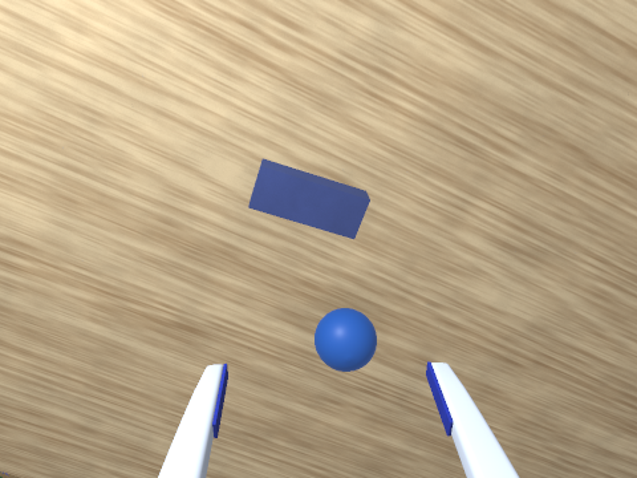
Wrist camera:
(1) So how far away from us is the ball at pixel [345, 340] in this picture, in meters?
Solution: 0.410 meters
(2) is pixel [332, 148] further away than 1 meter from cam
Yes or no?
Solution: no
(3) Would the block at pixel [308, 199] be more than 0.5 meters from the camera in this shot? Yes or no?
Solution: no
(4) Let me know the depth of pixel [128, 389]. (in meters)
Solution: 0.484 meters
(5) Find the real distance, not the image one, between the block at pixel [308, 199] and the ball at pixel [345, 340]. (in meters)
Solution: 0.124 meters
(6) Taking depth into account, what's the distance between pixel [128, 389] and pixel [624, 112], in meters?
Solution: 0.518 meters
(7) How far is pixel [573, 424] from me, looking through this camera, in meters?
Solution: 0.530 meters
